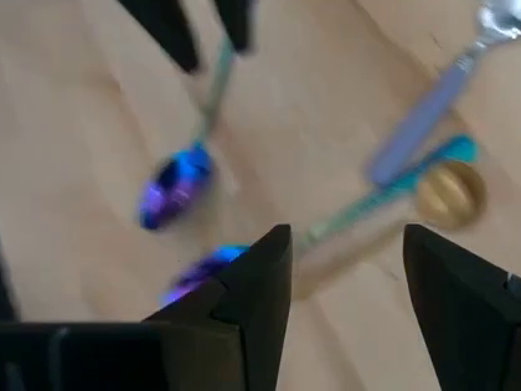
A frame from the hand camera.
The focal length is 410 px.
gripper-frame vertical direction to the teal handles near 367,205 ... down
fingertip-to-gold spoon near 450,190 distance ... 5.0 in
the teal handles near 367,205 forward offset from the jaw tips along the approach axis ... 5.0 in
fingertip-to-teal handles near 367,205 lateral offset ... 0.8 in right
